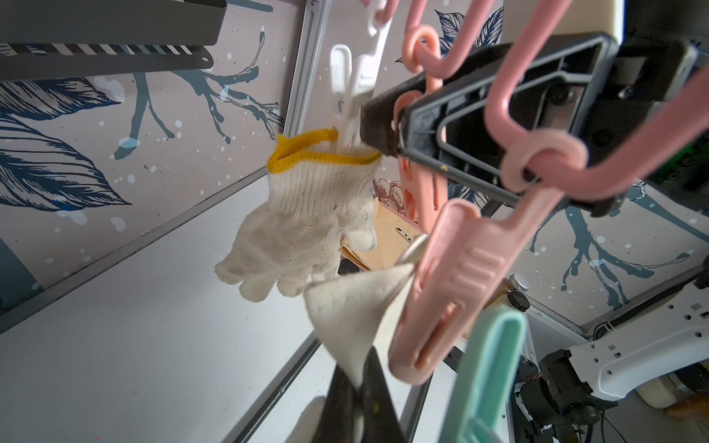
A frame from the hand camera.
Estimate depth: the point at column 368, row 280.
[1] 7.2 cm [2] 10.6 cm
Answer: [1] 7.2 cm
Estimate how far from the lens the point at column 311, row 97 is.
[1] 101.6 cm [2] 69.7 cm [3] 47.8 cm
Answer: [2] 69.7 cm
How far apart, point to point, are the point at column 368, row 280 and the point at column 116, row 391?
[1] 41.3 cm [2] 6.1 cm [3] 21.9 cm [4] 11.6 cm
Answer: [1] 41.3 cm
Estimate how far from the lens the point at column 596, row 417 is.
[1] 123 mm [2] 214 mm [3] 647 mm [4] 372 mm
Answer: [4] 372 mm
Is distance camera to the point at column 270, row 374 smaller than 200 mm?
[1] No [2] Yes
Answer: [1] No
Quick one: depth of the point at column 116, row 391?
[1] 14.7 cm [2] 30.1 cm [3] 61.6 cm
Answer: [2] 30.1 cm
